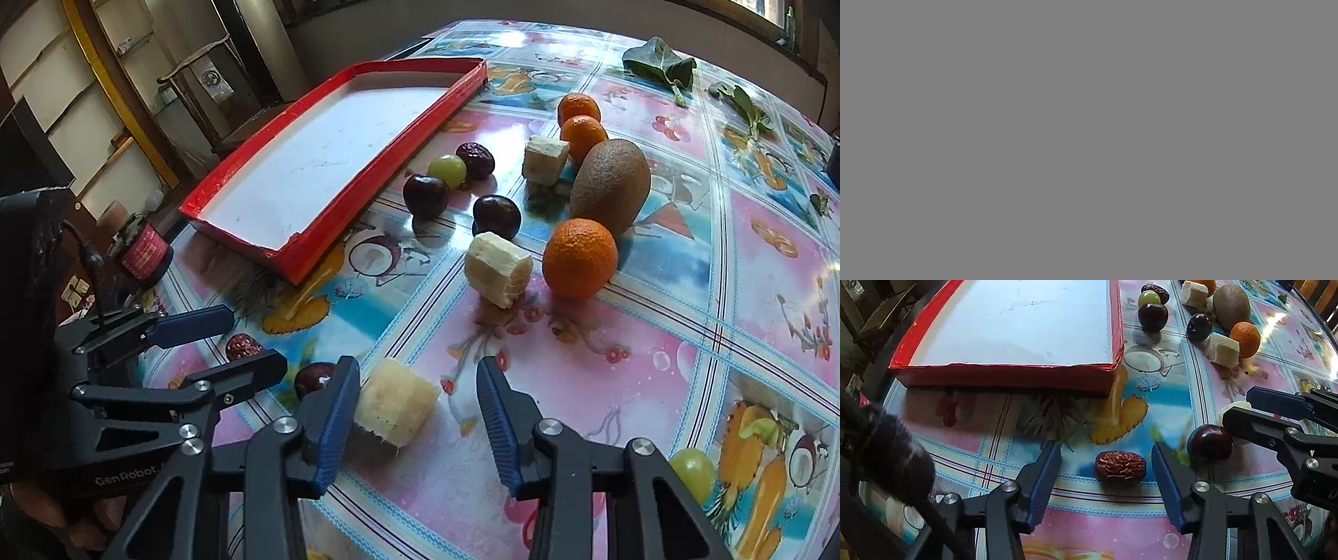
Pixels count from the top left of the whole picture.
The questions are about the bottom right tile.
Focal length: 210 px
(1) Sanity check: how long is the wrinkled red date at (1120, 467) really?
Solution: about 2.9cm
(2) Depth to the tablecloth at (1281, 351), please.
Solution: about 20.5cm
